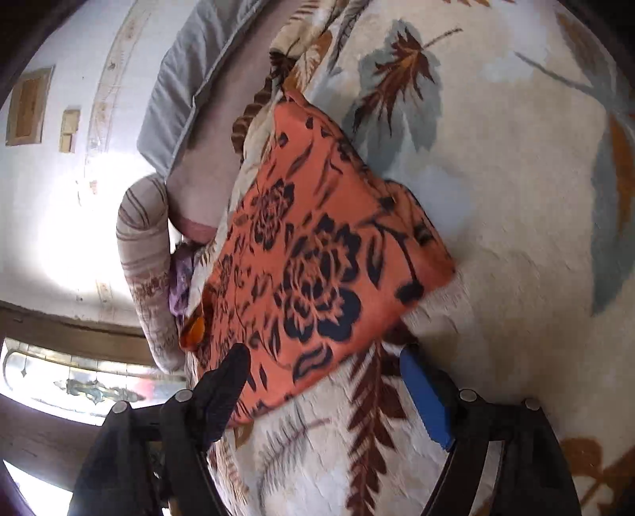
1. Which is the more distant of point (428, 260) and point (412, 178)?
Point (412, 178) is further.
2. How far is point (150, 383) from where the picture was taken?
Roughly 96.8 centimetres from the viewpoint.
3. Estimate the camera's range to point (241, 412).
24.6 centimetres from the camera.
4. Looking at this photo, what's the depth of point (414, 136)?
12.2 centimetres or so.
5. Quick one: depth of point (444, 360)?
Approximately 9.6 centimetres.
